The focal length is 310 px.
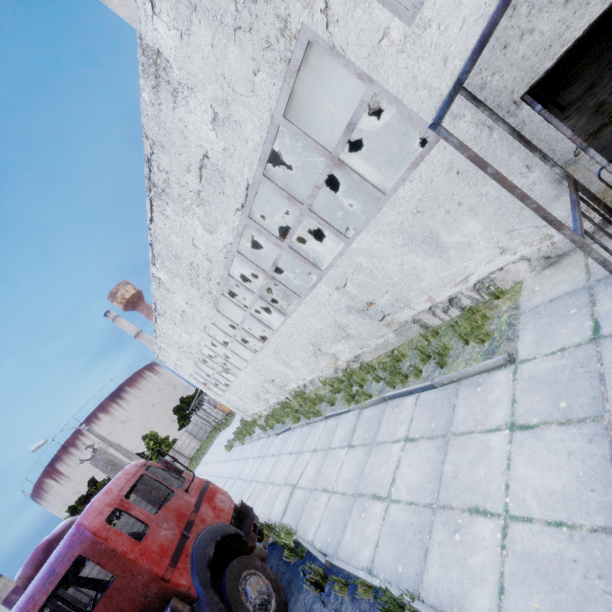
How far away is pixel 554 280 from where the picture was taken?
185 inches

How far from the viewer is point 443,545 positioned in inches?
141

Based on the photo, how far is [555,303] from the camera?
440 centimetres

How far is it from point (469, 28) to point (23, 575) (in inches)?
379

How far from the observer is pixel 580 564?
2.47 metres

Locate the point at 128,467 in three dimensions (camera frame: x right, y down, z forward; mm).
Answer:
(-3295, 2993, 5684)

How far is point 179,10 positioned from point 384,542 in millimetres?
8601

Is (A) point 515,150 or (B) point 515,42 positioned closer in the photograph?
(B) point 515,42

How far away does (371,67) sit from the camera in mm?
4195

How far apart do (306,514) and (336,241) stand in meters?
16.9

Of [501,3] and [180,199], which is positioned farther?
[180,199]

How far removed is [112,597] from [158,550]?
71cm

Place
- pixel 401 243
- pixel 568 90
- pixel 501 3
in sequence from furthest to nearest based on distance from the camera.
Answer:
1. pixel 568 90
2. pixel 401 243
3. pixel 501 3

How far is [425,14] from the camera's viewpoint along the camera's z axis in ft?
11.8

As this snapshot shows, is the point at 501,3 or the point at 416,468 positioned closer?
the point at 501,3

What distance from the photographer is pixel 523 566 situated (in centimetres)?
279

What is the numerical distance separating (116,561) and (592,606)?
17.5 ft

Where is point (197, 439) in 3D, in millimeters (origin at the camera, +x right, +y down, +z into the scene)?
(-17258, 21211, 48656)

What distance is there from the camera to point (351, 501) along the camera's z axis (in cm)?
565

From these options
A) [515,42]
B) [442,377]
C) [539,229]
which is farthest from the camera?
[442,377]

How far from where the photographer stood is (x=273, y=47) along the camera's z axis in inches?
180

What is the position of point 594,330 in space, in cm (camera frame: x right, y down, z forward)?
(342, 29, 363)

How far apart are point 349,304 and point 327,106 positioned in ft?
40.1
